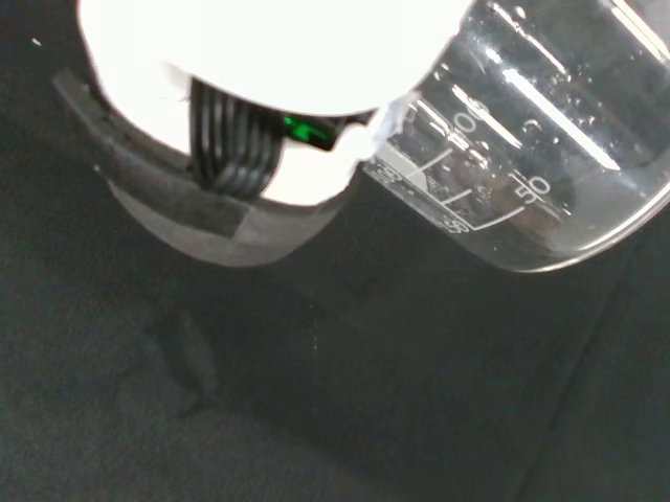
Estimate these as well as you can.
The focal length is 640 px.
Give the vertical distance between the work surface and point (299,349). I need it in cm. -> Approx. 0.0 cm.
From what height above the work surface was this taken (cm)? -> Approx. 27.8 cm.
